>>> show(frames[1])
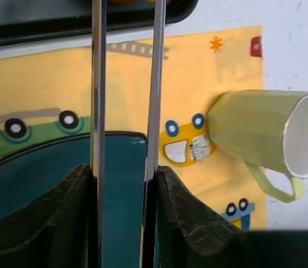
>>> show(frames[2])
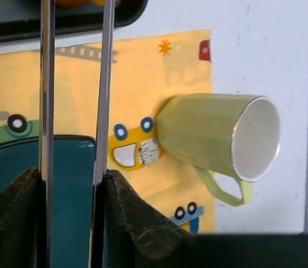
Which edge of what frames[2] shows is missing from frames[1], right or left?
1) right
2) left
1)

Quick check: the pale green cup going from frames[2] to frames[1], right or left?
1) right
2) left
1)

